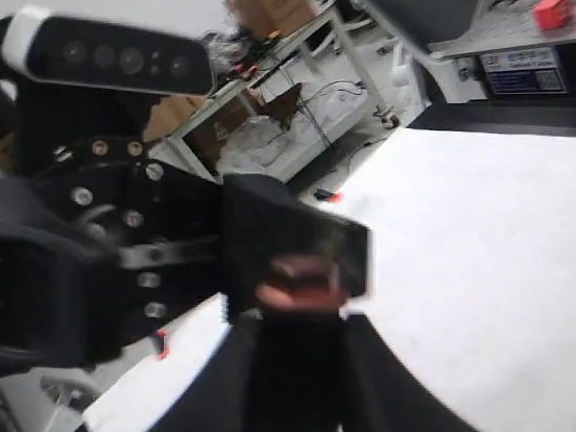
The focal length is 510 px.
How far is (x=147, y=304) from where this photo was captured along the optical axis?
0.178 meters

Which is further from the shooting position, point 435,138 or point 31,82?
point 435,138

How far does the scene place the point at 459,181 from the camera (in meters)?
0.604

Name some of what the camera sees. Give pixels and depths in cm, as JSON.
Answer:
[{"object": "black sleeve", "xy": [296, 379], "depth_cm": 10.7}]

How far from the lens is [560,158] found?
537mm

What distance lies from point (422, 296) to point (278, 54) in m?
1.989

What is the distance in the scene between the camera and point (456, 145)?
67.2 cm

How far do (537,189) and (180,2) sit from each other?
10.123ft

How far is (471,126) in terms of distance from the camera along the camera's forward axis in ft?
2.265

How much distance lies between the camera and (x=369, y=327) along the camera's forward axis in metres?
0.113

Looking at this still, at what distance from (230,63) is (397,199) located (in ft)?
5.994

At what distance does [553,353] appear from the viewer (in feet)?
1.217

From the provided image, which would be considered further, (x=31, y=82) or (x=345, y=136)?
(x=345, y=136)

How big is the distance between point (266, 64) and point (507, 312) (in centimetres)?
205.8

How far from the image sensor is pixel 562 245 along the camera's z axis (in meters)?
0.444

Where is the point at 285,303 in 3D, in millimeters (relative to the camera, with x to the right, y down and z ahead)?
(-1, 18, 104)

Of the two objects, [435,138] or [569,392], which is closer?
[569,392]

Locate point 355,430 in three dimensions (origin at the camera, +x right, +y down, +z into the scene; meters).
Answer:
(0.013, 0.042, 0.102)
